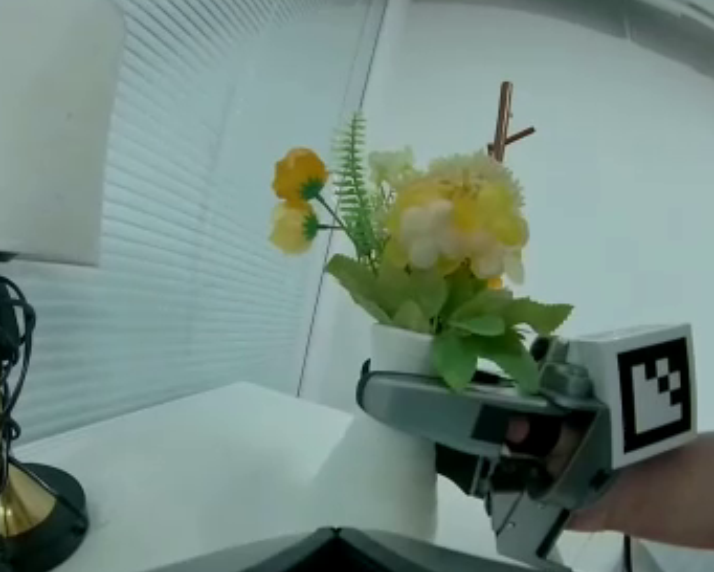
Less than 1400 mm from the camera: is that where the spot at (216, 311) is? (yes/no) yes
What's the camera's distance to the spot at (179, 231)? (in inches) It's about 20 in away.
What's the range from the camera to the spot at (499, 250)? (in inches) Somewhere near 7 in.
